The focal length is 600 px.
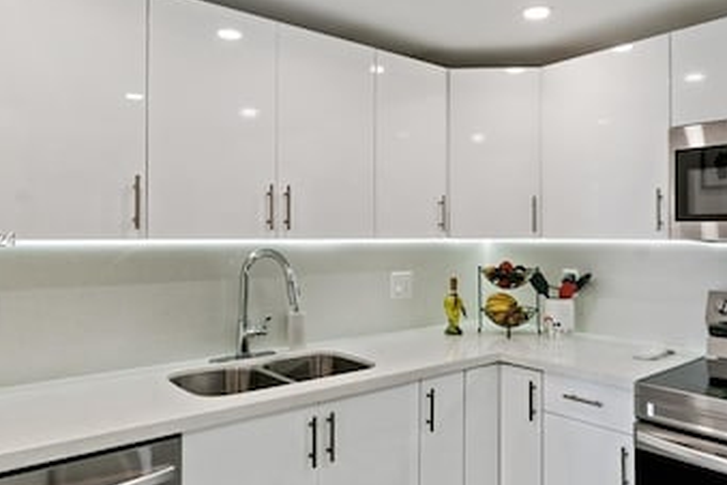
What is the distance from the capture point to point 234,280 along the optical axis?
8.14ft

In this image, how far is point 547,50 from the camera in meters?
2.85

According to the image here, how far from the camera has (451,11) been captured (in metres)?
2.37

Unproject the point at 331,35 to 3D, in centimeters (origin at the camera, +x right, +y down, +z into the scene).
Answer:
(-13, -91, 266)

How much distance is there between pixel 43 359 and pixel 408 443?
49.4 inches

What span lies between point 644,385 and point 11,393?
201 cm

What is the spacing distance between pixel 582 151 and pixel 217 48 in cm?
152

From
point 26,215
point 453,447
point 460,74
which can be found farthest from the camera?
point 460,74

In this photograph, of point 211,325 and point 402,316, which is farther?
point 402,316

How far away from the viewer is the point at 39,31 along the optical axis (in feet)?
5.91

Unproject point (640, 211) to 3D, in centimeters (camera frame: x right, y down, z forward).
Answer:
(111, -12, 228)

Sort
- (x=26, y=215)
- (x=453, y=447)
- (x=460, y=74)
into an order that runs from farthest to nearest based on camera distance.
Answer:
(x=460, y=74) → (x=453, y=447) → (x=26, y=215)

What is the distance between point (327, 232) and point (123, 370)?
877 mm

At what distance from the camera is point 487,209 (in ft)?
9.04

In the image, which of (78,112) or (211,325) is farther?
(211,325)

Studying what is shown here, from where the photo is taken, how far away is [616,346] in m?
2.51

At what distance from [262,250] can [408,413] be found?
861 mm

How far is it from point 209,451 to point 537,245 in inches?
78.0

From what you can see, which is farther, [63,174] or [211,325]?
[211,325]

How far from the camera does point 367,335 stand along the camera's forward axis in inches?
114

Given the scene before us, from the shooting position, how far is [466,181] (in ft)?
9.08

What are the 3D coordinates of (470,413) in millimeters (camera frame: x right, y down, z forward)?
(437, 681, 2353)

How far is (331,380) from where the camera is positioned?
6.63ft
